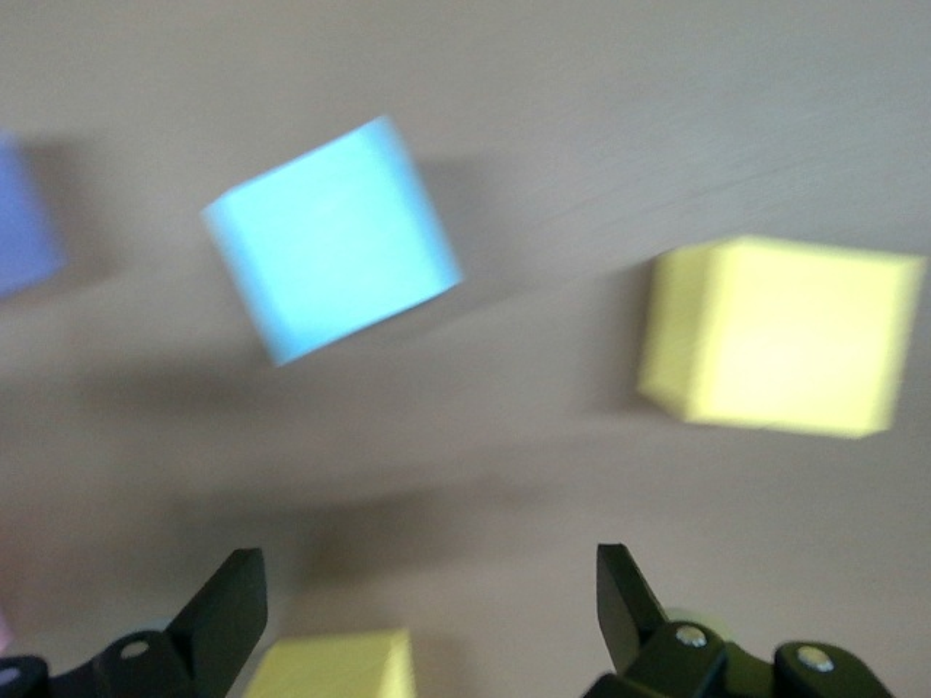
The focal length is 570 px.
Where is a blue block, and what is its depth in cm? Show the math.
Location: (330, 240)
Opposite edges: (294, 160), (372, 323)
Span in the image = sqrt((372 - 294)^2 + (323 - 160)^2) = 181 px
True span: about 5.9 cm
Depth = focal length * true span / span in the image = 570 * 5.9 / 181 = 18.6 cm
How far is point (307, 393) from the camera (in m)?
0.249
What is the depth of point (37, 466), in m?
0.256
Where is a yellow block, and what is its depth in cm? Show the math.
Location: (367, 665)
Opposite edges: (261, 663), (410, 663)
Span in the image = 410 - 261 = 149 px
True span: about 6.7 cm
Depth = focal length * true span / span in the image = 570 * 6.7 / 149 = 25.6 cm
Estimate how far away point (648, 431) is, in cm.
25.1
